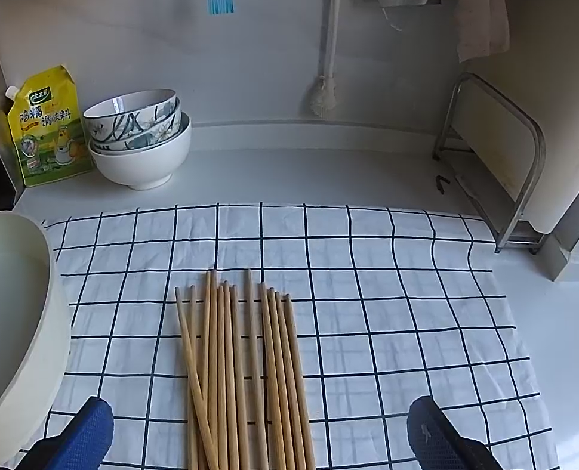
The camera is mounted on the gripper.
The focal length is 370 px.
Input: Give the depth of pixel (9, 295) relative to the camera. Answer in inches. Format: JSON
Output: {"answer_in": 11.5}
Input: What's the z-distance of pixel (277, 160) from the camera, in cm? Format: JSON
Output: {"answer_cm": 52.4}
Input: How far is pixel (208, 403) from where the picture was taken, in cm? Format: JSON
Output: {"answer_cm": 25.5}
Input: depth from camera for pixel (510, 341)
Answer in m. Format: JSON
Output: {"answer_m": 0.314}
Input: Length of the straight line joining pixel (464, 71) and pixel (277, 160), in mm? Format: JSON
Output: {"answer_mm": 312}
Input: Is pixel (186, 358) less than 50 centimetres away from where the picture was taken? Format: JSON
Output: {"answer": true}
